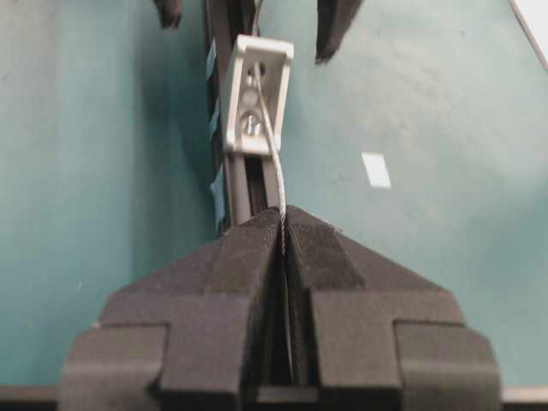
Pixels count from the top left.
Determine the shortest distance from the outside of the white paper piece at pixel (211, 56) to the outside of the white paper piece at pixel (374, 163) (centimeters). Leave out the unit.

8

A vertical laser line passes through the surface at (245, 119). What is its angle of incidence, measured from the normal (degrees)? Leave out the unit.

15

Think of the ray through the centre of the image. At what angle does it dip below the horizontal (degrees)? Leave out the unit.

55

